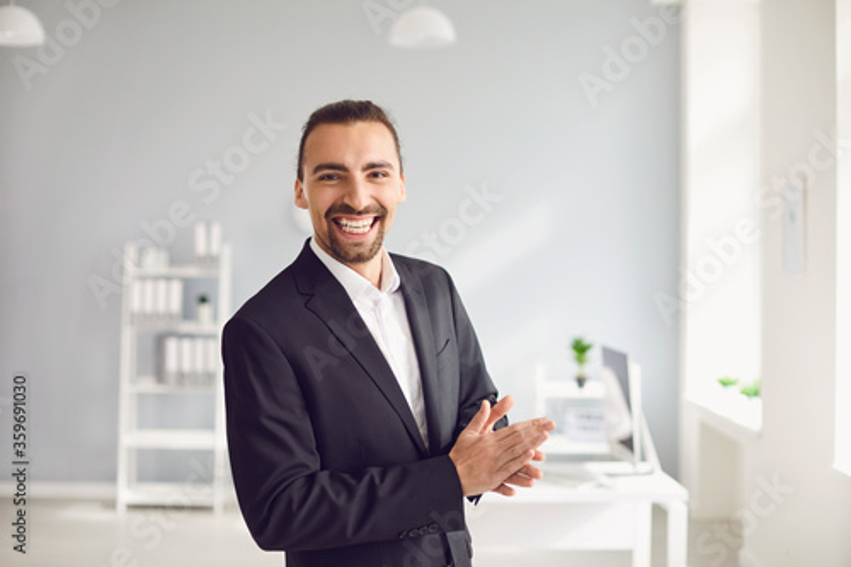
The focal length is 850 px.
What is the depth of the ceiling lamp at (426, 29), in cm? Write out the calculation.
Opposite edges: (388, 34), (456, 34)
Physical span: about 36.1 cm
Span in pixels = 456 - 388 = 68 px
Depth = focal length * physical span / span in pixels = 850 * 36.1 / 68 = 451.2 cm
